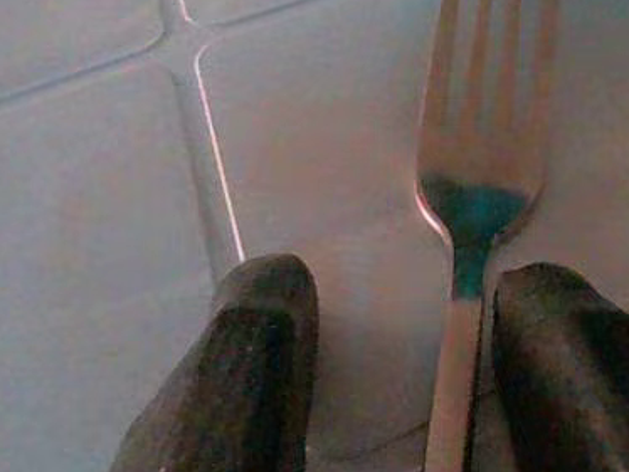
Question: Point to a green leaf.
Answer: not in the image

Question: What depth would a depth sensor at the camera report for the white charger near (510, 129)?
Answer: no white charger visible

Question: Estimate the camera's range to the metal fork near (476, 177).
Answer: 0.121 m

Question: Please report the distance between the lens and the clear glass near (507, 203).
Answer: can't see any clear glass

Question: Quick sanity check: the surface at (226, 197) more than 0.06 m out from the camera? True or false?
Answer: true

